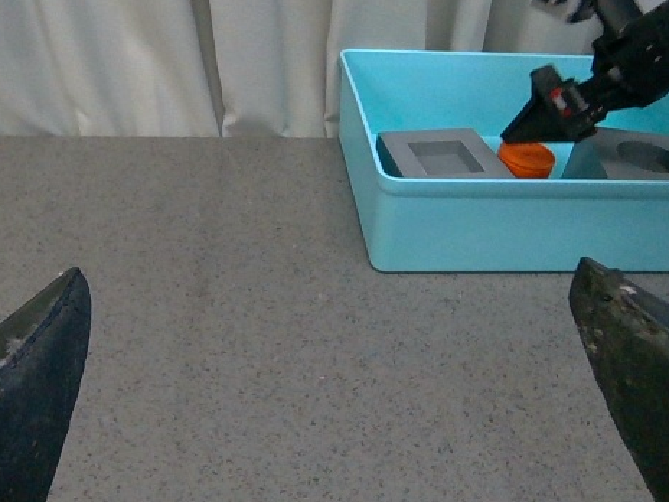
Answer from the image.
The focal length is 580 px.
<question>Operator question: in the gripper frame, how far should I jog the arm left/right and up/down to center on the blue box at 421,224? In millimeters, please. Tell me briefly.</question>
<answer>Move 108 millimeters right and 187 millimeters down.</answer>
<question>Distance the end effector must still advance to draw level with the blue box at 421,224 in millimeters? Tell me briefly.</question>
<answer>Estimated 287 millimeters.</answer>
